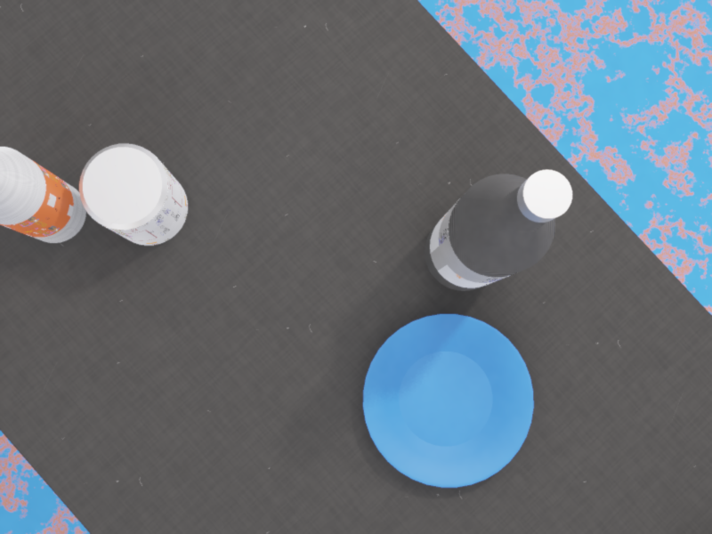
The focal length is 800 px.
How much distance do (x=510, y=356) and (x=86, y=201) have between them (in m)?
0.408

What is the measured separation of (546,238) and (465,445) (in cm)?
26.7

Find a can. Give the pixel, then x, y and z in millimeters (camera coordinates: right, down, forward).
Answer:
[133,194], at (-187, -61, 675)

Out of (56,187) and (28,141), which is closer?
(56,187)

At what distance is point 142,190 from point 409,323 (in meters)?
0.272

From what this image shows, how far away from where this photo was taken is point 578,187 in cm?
80.5

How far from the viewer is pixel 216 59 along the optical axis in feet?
2.633

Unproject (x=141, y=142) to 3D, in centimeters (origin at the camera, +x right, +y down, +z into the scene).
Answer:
(-21.1, -12.2, 79.1)

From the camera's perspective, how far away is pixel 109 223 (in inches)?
26.48

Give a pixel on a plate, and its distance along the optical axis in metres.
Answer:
[448, 400], 0.774 metres

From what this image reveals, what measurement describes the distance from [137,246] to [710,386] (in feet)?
1.893

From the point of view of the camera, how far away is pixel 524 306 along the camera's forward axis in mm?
790

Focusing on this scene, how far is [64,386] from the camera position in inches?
30.09

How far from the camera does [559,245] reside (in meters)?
0.798

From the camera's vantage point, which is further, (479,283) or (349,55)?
(349,55)

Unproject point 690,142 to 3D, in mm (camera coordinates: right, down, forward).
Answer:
(710, -264, 1708)

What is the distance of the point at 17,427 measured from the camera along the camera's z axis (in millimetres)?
759

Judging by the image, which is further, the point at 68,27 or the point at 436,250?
the point at 68,27

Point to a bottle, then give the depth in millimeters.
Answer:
[497, 229], 564 millimeters

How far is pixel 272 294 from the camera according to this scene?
2.563 ft
